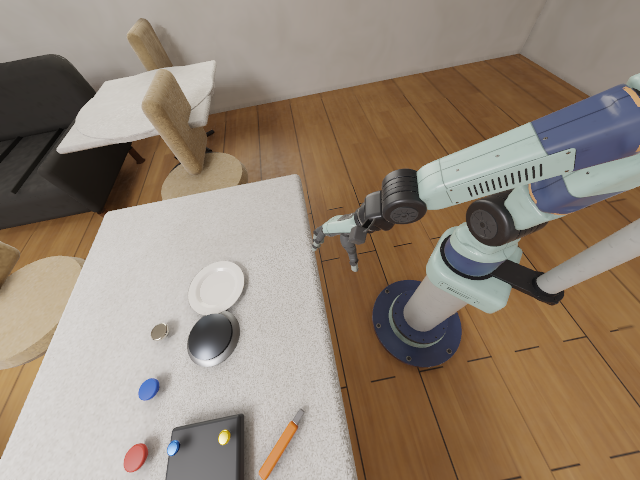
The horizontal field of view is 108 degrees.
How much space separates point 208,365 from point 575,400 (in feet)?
5.381

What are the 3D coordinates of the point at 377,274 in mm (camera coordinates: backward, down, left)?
(-1541, 228, -380)

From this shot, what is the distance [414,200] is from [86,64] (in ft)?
11.600

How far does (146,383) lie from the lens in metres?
0.591

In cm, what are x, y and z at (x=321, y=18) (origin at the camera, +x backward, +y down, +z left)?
(-231.6, -220.2, -1.5)

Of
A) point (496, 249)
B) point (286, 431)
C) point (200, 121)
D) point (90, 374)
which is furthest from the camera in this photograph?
point (200, 121)

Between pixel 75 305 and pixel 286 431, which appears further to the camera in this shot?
pixel 75 305

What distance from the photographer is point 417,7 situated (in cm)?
237.5

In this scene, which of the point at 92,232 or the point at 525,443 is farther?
the point at 92,232

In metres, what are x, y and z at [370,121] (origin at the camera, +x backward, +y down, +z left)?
(-2.460, -1.251, -0.533)

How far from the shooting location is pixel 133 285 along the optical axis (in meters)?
0.780

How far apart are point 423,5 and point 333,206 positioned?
236.4cm

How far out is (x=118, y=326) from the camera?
0.709m

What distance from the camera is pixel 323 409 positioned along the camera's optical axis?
0.549 meters

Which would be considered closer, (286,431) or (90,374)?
(286,431)

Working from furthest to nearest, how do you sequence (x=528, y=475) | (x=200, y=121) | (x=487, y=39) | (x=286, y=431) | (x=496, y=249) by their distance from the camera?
(x=487, y=39) → (x=200, y=121) → (x=528, y=475) → (x=496, y=249) → (x=286, y=431)

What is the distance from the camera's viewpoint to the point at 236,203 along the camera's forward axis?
935 millimetres

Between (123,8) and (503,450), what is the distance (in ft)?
13.200

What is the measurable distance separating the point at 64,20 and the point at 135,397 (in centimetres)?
324.4

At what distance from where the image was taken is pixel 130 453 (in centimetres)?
51.8

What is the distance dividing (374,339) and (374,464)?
53.1 centimetres

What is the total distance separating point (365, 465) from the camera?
41.63 inches

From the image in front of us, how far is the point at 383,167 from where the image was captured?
2.072 metres
